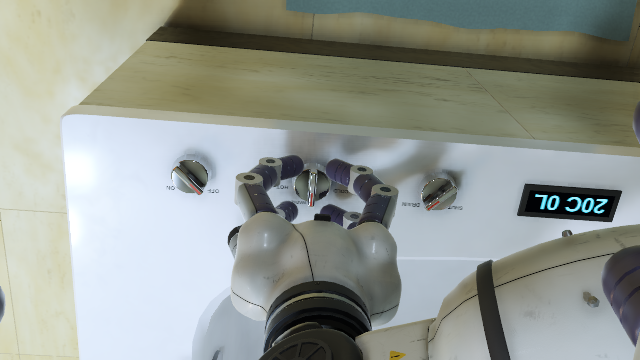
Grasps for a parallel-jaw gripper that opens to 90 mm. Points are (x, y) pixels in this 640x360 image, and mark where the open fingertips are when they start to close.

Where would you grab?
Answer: [[408, 205], [461, 168]]

